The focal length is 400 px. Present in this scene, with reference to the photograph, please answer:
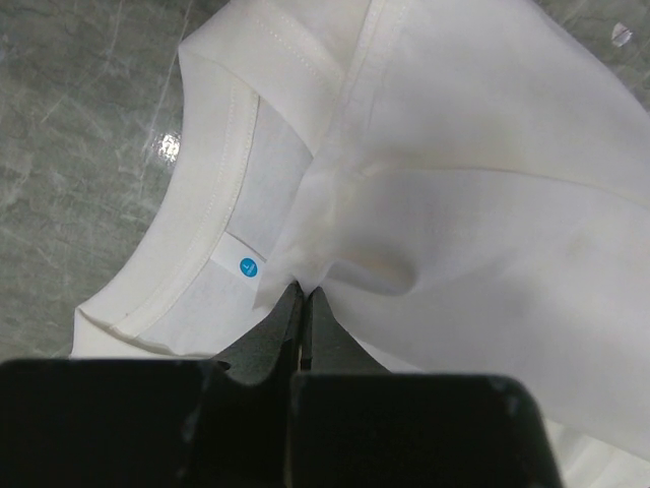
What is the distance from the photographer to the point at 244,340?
92 millimetres

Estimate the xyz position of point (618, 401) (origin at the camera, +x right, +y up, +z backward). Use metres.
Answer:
(0.134, -0.070, -0.179)

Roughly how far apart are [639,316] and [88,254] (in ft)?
0.800

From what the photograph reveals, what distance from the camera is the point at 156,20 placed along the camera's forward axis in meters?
0.143

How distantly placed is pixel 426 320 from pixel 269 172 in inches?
3.51

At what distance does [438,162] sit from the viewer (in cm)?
15.2

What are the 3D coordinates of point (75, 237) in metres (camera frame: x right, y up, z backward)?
(-0.112, 0.004, -0.177)

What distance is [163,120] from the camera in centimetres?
15.6

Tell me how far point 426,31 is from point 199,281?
13.7 cm

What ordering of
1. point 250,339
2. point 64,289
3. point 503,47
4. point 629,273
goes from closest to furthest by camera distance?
point 250,339 → point 503,47 → point 629,273 → point 64,289

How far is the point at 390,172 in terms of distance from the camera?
153mm

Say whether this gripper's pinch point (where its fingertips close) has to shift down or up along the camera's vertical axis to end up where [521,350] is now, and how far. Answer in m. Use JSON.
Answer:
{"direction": "down", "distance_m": 0.028}

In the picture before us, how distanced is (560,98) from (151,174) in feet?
0.523

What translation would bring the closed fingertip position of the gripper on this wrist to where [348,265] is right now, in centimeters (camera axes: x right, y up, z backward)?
(1.6, 1.0, -0.6)

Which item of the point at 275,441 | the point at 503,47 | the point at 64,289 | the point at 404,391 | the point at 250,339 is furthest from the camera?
the point at 64,289

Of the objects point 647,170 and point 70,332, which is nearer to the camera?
point 647,170

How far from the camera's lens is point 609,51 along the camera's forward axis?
0.457 feet

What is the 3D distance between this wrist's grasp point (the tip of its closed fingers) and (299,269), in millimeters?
14

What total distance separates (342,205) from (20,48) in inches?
5.33

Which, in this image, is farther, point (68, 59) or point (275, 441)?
point (68, 59)

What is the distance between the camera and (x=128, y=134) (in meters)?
0.159

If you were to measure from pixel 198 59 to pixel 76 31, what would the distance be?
0.046m

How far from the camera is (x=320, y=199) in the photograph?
15.8 centimetres

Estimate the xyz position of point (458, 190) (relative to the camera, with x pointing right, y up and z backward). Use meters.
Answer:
(0.052, 0.022, -0.153)

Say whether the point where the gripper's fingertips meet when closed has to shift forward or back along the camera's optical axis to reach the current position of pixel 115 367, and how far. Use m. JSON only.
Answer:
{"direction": "back", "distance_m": 0.115}

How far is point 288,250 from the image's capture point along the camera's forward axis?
165 millimetres

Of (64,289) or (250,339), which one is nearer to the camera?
(250,339)
